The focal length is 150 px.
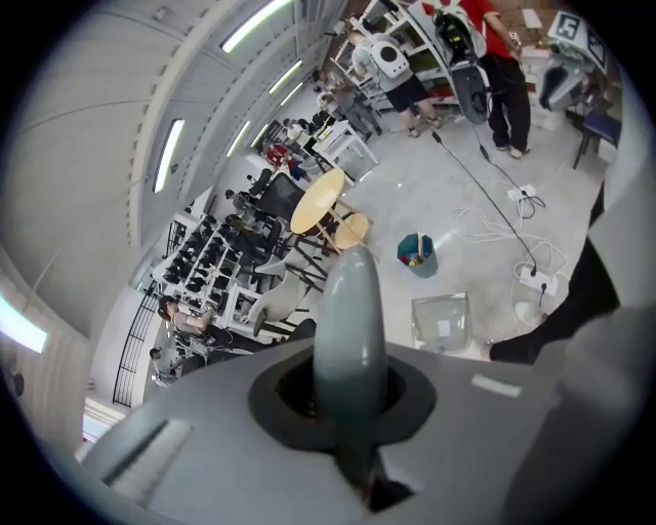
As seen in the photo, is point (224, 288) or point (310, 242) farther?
point (224, 288)

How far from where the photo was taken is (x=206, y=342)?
124.5 cm

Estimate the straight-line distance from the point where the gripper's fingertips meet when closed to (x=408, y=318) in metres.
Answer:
1.059

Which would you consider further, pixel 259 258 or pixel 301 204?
pixel 259 258

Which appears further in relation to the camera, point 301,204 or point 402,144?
point 402,144

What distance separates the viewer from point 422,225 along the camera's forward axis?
3.837 ft

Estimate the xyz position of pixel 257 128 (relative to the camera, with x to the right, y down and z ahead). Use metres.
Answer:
(-2.617, -4.799, 4.297)

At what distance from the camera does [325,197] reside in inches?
39.95

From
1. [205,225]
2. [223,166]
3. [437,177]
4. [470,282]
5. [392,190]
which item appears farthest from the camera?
[223,166]

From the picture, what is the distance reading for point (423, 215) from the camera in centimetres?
119.6

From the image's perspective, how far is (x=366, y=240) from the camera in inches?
61.94

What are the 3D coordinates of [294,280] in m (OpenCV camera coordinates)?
(-0.263, 0.152, 1.136)

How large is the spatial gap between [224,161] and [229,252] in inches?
146.17

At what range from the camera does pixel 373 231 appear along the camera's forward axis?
1.555 m

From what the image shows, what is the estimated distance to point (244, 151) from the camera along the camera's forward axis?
4404 mm

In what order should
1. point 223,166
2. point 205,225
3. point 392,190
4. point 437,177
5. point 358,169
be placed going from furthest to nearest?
point 223,166
point 205,225
point 358,169
point 392,190
point 437,177

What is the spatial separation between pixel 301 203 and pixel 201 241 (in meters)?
2.742

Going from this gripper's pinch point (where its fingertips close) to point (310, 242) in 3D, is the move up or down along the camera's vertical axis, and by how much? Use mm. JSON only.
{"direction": "up", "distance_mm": 210}

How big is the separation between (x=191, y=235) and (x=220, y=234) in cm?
66.9

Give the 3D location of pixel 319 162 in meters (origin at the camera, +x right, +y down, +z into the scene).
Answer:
(-0.153, -1.429, 2.030)

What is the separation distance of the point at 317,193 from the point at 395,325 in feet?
3.809

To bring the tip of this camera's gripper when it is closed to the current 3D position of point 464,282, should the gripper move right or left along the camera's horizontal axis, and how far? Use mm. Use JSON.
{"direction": "right", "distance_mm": 844}

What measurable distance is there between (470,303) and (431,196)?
0.980 meters

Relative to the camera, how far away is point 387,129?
7.671 feet

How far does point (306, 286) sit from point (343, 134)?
2.399m

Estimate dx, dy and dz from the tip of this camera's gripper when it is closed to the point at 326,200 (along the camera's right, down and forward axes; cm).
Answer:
(-3.0, -45.1, 87.3)

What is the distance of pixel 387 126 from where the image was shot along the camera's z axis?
240.1 centimetres
